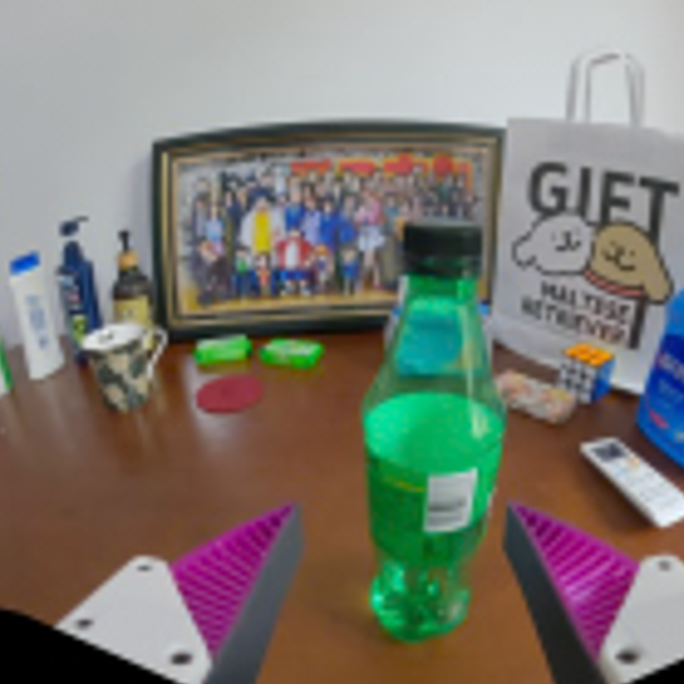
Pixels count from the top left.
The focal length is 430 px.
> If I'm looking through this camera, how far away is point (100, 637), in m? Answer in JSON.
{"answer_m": 0.063}
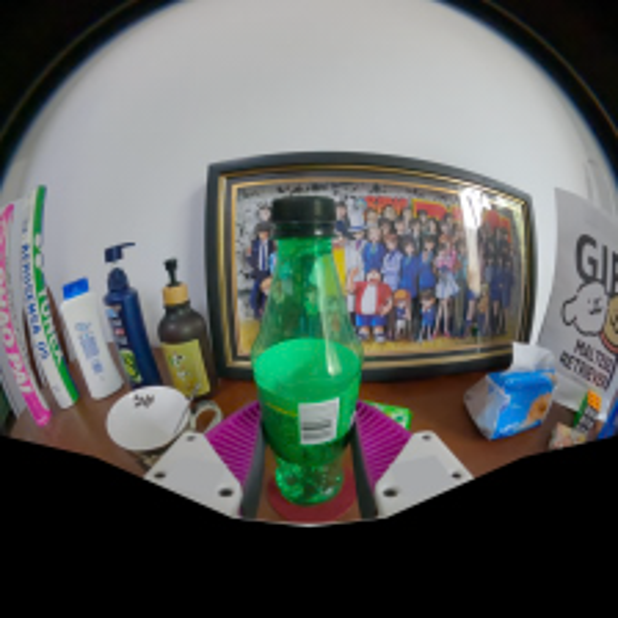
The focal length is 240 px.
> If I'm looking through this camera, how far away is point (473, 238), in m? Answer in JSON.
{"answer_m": 0.328}
